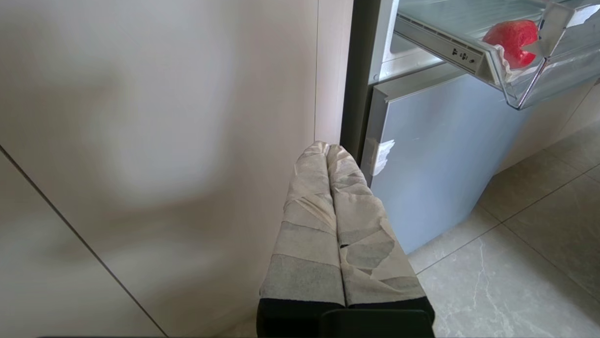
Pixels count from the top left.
Q1. Estimate how far from the lens the pale cabinet seen at [146, 139] is. Give it in cm.
A1. 48.9 cm.

Q2. Which lies at the greater depth: point [232, 96] or point [439, 67]?
A2. Point [439, 67].

Q3. Can you tell how much farther the camera is from point [192, 170] than from point [233, 54] in cm?
A3. 10.1 cm.

Q4. I'd like the distance from the camera to point [30, 113]. Give it in cm.
A4. 39.1 cm.

Q5. Please tell me the depth of point [576, 50] as seen from the camera. Give it in cm.
A5. 44.2 cm.

Q6. Where along the depth axis is point [552, 55], counting from the camera in cm?
A6. 41.5 cm.

